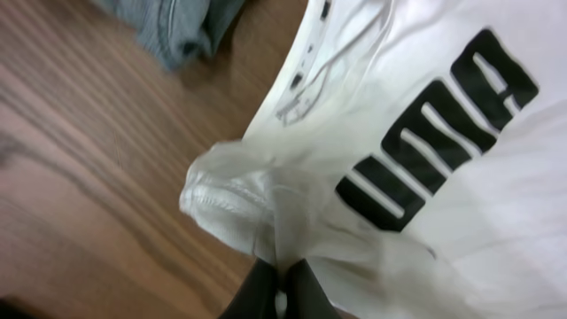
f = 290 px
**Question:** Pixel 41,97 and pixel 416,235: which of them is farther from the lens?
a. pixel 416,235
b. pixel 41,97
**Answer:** a

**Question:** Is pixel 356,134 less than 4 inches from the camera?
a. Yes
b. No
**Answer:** b

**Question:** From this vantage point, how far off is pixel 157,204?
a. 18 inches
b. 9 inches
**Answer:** b

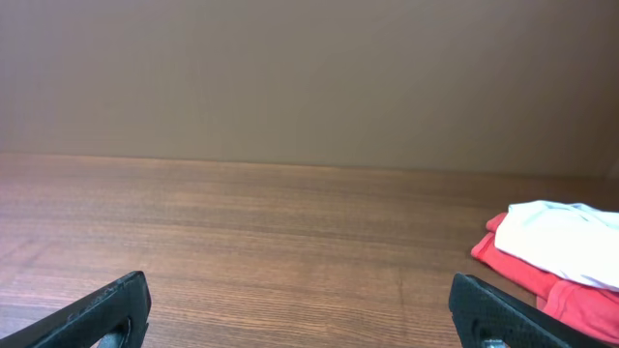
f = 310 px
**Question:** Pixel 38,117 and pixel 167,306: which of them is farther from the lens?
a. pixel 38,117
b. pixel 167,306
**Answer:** a

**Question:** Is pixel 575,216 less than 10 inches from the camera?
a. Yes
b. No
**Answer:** b

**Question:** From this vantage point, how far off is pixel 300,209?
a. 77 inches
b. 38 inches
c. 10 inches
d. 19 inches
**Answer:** d

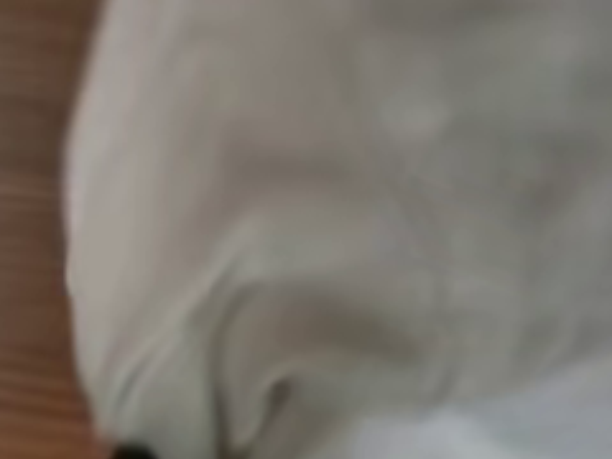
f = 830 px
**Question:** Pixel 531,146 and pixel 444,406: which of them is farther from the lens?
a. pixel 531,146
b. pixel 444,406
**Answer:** b

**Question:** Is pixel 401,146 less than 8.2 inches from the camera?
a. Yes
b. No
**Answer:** a

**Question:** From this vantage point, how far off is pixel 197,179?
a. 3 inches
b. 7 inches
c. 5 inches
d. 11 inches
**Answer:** c

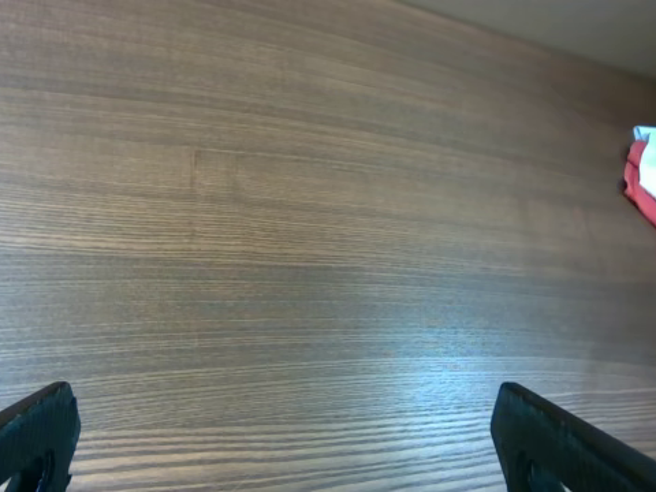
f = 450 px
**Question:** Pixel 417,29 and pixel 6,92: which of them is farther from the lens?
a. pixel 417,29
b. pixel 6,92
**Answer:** a

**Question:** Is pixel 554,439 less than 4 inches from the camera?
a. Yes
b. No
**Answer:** a

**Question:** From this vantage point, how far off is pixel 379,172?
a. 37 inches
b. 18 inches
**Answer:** b

